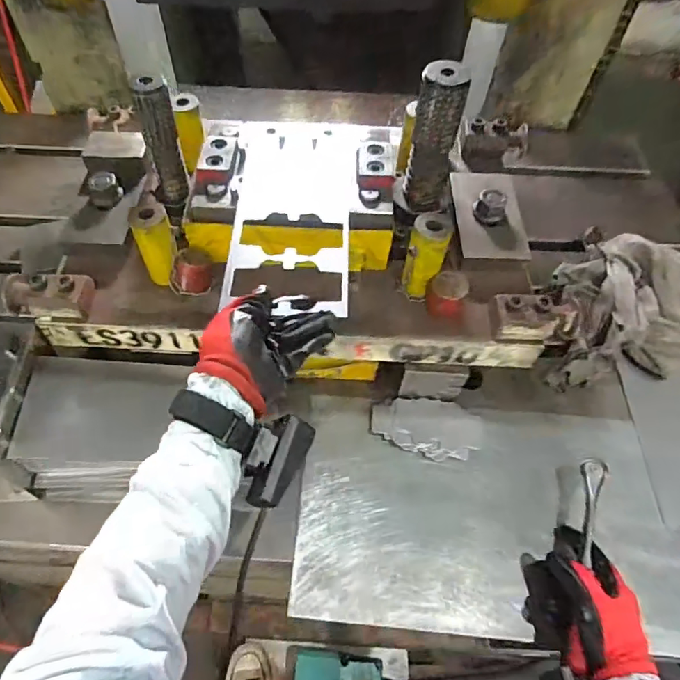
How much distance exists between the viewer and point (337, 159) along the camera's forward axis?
23.31 inches

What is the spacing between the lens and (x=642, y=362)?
71.1cm

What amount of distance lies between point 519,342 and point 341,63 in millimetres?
1846

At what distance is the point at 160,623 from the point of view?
29.1 centimetres

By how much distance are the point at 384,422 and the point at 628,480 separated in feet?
0.969

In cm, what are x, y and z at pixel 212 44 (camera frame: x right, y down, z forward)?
(-45.0, -103.6, 175.7)

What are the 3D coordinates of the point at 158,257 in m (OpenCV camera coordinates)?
(-0.201, -0.091, 0.547)

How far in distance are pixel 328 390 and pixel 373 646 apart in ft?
2.947

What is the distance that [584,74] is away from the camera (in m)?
0.925

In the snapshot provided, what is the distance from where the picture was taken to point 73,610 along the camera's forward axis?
28.8 cm

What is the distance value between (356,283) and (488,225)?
0.588 feet

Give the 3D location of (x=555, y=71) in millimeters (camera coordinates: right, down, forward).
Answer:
(379, -474, 921)

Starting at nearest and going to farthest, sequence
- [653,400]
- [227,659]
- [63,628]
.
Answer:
[63,628] → [653,400] → [227,659]

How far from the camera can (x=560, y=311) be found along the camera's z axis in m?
0.562

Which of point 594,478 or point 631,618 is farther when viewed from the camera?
point 594,478

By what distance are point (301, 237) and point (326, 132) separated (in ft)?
0.513

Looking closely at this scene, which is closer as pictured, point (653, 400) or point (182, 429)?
point (182, 429)

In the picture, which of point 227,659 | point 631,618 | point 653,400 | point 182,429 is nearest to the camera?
point 182,429

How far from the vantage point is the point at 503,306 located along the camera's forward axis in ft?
1.803

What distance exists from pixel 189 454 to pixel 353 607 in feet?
0.956

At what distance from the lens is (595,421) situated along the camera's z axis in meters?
0.643

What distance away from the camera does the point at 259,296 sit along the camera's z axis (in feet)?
1.494

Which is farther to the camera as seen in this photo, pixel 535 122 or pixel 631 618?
pixel 535 122
